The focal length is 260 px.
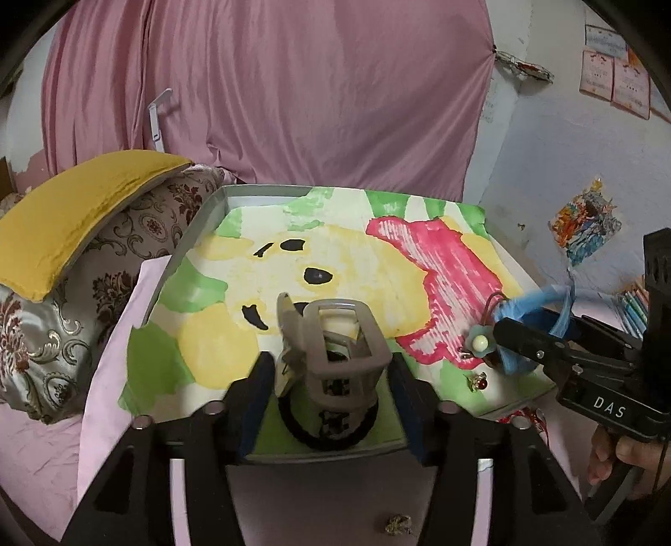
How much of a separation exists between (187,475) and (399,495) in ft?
0.348

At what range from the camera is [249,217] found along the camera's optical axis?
0.245m

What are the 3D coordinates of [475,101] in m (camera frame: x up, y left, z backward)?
(0.932, -0.699, -0.847)

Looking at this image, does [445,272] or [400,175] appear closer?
[445,272]

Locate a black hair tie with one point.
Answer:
[331, 444]

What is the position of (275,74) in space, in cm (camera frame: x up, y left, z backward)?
(90.0, 23.2, -76.0)

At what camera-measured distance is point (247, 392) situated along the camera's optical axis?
0.083 meters

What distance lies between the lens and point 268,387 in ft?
0.309

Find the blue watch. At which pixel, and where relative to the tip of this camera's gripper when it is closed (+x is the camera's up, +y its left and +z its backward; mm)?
(533, 303), offset (28, -141, -9)

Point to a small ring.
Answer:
[478, 381]

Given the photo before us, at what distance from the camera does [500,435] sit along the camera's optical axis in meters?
0.060

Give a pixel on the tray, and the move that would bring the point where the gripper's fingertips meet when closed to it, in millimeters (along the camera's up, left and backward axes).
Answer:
(197, 235), offset (81, 109, -57)

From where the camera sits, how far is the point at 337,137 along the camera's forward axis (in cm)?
99.3

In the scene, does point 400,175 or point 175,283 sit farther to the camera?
point 400,175

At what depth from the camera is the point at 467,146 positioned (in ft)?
3.379

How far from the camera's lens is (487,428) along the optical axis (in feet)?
0.212

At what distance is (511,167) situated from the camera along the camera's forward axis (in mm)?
1014

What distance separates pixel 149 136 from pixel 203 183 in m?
0.578

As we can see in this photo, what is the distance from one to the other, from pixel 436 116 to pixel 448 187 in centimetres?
39.5

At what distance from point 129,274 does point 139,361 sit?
0.387 metres

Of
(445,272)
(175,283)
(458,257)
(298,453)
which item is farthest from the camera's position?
(458,257)
